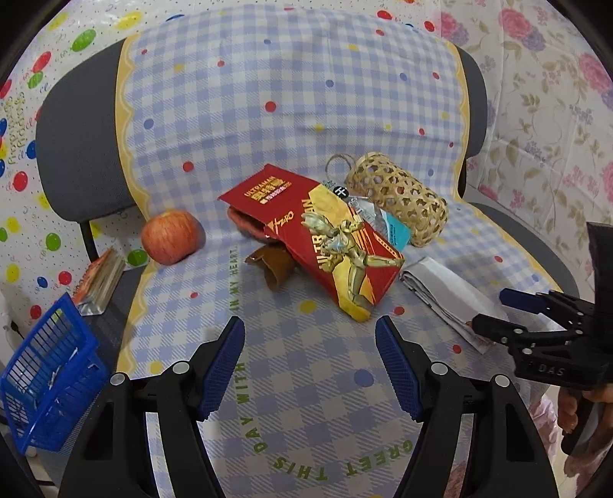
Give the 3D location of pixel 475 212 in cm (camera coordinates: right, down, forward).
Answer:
(31.5, -9.1, 36.0)

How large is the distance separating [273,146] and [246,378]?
0.862 ft

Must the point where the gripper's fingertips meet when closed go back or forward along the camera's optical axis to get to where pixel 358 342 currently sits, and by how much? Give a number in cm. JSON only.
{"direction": "forward", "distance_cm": 4.7}

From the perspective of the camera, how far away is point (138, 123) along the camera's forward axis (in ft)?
0.658

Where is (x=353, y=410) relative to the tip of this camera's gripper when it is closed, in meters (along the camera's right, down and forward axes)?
(0.030, 0.064, 0.002)

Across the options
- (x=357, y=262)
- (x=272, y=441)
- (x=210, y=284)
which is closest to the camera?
(x=272, y=441)

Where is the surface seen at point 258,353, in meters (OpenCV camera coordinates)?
(-0.040, 0.074, 0.177)

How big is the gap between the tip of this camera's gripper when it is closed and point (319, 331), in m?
0.059

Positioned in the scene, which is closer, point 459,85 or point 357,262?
point 357,262

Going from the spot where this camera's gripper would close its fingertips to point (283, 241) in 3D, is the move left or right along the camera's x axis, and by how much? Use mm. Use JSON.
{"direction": "left", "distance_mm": 21}

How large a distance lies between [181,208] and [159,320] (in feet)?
0.526

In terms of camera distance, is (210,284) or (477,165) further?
(477,165)

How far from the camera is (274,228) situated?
205mm

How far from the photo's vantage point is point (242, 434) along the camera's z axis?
0.128 meters

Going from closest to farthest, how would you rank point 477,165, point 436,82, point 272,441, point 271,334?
point 272,441
point 271,334
point 436,82
point 477,165

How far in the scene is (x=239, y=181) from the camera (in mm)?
289

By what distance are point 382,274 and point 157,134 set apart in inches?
12.05

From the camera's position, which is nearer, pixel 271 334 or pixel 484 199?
pixel 271 334

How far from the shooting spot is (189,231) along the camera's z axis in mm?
269

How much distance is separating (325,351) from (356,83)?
0.335 meters

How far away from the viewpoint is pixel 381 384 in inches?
5.77

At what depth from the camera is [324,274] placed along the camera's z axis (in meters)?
0.200

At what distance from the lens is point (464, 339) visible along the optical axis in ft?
0.567

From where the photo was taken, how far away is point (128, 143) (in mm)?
208

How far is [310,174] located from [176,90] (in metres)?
0.220

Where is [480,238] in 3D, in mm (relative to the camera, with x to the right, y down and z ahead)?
(272, -36, 303)

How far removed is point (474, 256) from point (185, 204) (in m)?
0.406
